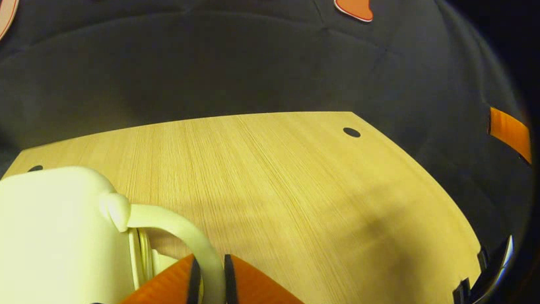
In terms of distance to the camera, which is greater: the surface at (340, 53) or the cream suitcase at (47, 248)? -> the surface at (340, 53)
In terms of distance to the camera, which is greater: the surface at (276, 230) or the surface at (191, 110)? -> the surface at (191, 110)
In terms of distance to the camera, which is greater: the surface at (67, 59) or the surface at (186, 96)? -> the surface at (186, 96)
In terms of distance to the camera, which is greater: the surface at (300, 285) or the surface at (200, 60)? -> the surface at (200, 60)
Work out how far the cream suitcase at (47, 248) is from the surface at (276, 230). -> roughly 310 mm
